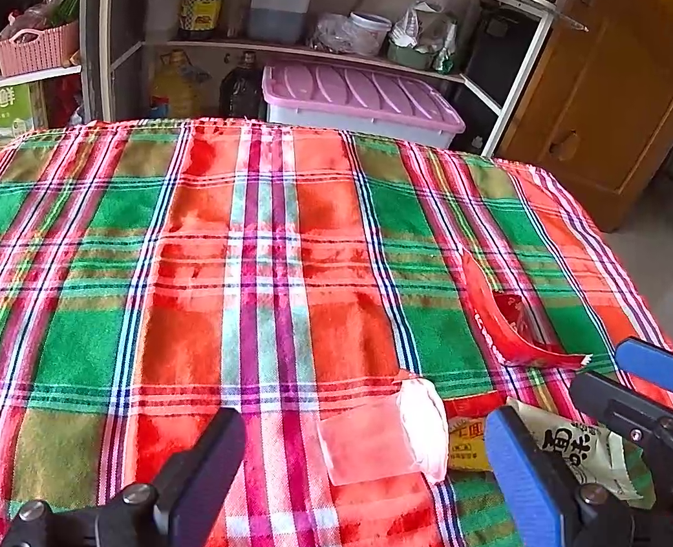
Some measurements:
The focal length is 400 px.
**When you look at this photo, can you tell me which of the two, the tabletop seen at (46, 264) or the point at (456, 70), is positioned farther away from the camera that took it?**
the point at (456, 70)

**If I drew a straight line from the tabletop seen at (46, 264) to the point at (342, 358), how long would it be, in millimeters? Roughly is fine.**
178 millimeters

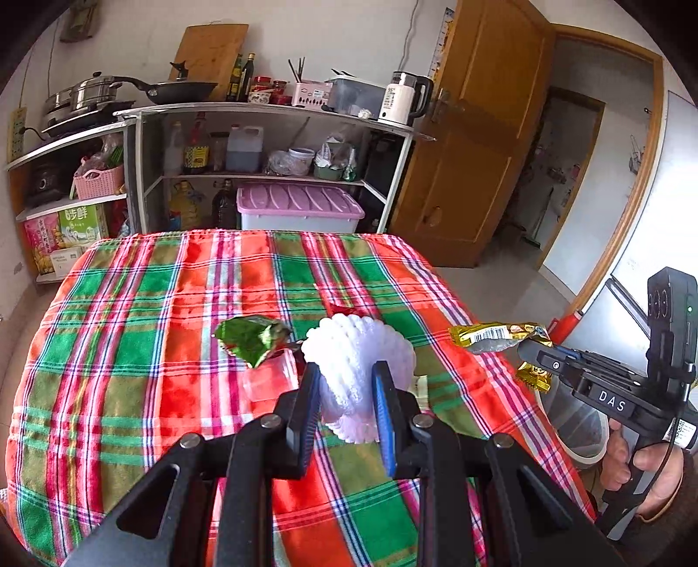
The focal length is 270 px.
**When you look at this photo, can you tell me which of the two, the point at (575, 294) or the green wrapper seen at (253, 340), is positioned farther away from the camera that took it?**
the point at (575, 294)

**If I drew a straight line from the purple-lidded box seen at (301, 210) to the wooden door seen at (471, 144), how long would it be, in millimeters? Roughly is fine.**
910 millimeters

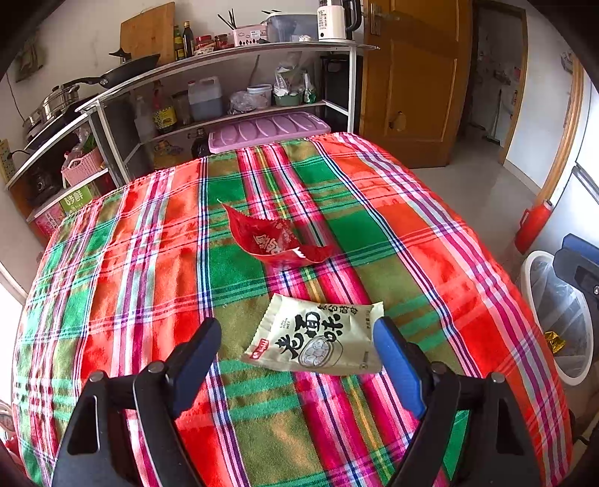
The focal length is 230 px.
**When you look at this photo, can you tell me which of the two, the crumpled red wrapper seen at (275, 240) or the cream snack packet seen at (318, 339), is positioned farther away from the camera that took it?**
the crumpled red wrapper

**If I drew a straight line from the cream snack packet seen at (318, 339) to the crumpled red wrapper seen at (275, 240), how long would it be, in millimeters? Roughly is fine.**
79 millimeters

